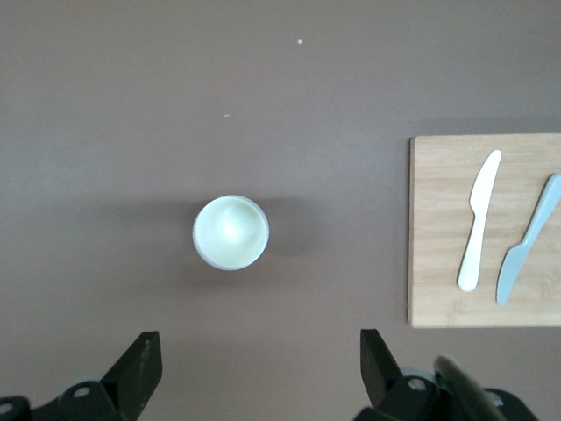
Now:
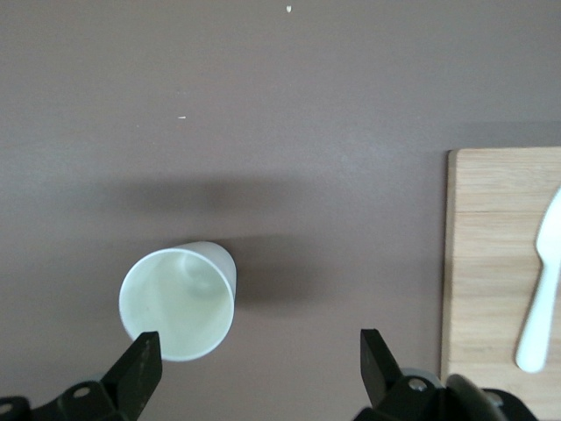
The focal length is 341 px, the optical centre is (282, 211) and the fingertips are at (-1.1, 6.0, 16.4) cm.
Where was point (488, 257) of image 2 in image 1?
[438, 210]
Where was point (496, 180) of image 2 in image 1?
[442, 157]
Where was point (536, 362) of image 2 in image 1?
[471, 284]
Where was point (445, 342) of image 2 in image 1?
[410, 272]
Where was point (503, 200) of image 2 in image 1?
[447, 171]
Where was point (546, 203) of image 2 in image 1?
[476, 173]
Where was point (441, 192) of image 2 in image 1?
[406, 167]
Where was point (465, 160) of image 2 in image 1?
[420, 144]
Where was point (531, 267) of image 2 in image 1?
[467, 217]
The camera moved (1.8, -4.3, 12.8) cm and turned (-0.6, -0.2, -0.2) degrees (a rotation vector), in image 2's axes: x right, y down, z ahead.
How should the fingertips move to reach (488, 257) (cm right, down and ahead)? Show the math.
Same point in image 1: (438, 210)
Lens distortion: small
Without the rotation = (438, 210) rotated by (0.6, 0.2, 0.2) degrees = (439, 207)
Disparity in y = 207 − 257 = -50 px
Pixels from centre = 207 − 211 = -4 px
Depth = (focal length × move down − pixels from centre × move ahead) / disparity = (341 × (-4.3) − (-4) × 12.8) / (-50) = (-1466.3 − (-51.2)) / (-50) = -1415.1 / (-50) = 28.3 cm
Right of the camera ≈ 17.3 cm
Down from the camera ≈ 3.8 cm
From the fingertips = (right, down, depth) − fingertips = (17.3, 3.8, 28.3) − (-1.1, 6.0, 16.4) = (18.4, -2.2, 11.9) cm
If I closed now, would that point be between the fingertips? no
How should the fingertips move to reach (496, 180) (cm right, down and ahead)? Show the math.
Same point in image 1: (442, 157)
Lens distortion: small
Without the rotation = (442, 157) rotated by (0.6, 0.2, 0.2) degrees = (444, 154)
Disparity in x = 444 − 496 = -52 px
Pixels from centre = 444 − 282 = 162 px
Depth = (focal length × move right − pixels from centre × move ahead) / disparity = (341 × 1.8 − 162 × 12.8) / (-52) = (613.8 − 2073.6) / (-52) = -1459.8 / (-52) = 28.1 cm
Right of the camera ≈ 17.9 cm
Down from the camera ≈ -2.6 cm
From the fingertips = (right, down, depth) − fingertips = (17.9, -2.6, 28.1) − (-1.1, 6.0, 16.4) = (19.0, -8.6, 11.7) cm
If I closed now, would that point be between the fingertips? no
